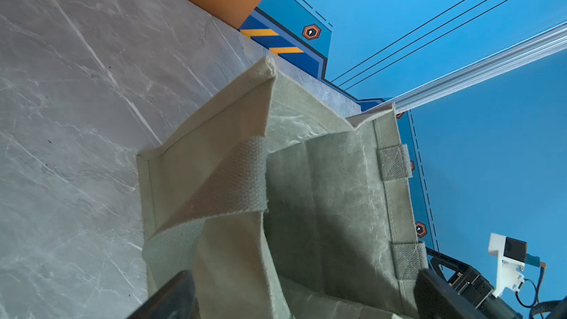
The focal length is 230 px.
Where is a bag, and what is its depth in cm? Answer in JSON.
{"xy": [264, 161], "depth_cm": 13.6}
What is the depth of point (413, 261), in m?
0.270
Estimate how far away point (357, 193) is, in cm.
31.4
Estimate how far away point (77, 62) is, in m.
0.314
